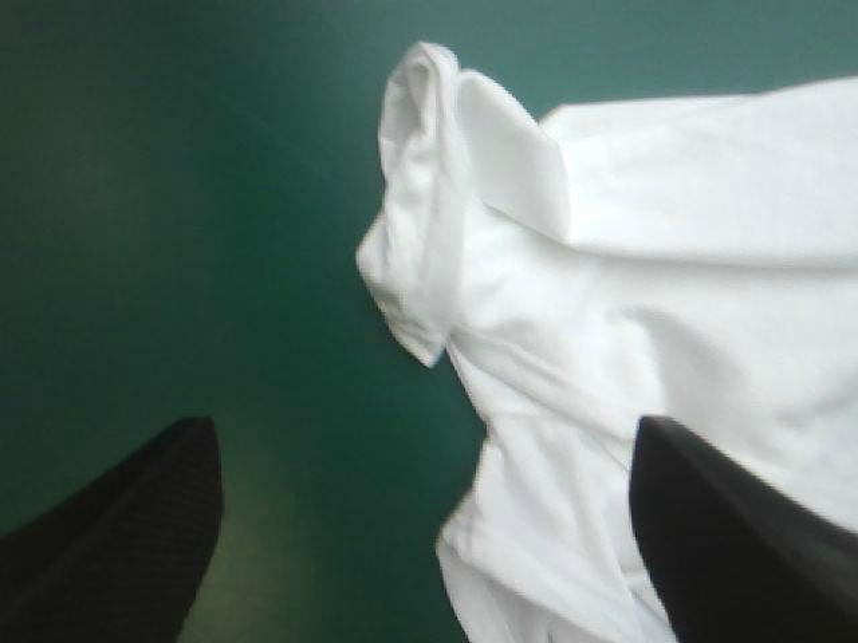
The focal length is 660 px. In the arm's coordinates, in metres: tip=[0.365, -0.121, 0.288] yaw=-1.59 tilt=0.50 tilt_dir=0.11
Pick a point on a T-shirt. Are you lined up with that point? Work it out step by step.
T-shirt: pixel (645, 267)
Where the gripper would land: (458, 408)
Error right in the picture ≈ 0.094 m
Error up in the picture ≈ 0.066 m
Picture right, in the arm's axes = (cos(yaw), sin(yaw)) = (cos(-1.59), sin(-1.59)) = (-0.019, -1.000)
Picture up, in the arm's axes = (-sin(yaw), cos(yaw)) = (1.000, -0.019)
Move = error right * picture right + error up * picture up = 0.094 * (-0.019, -1.000) + 0.066 * (1.000, -0.019) = (0.064, -0.095) m
New position = tip + move = (0.365, -0.121) + (0.064, -0.095) = (0.429, -0.216) m
Length of the move = sqrt(0.064^2 + (-0.095)^2) = 0.115 m
Lined up (within 0.02 m)? 0.115 >= 0.02, so no
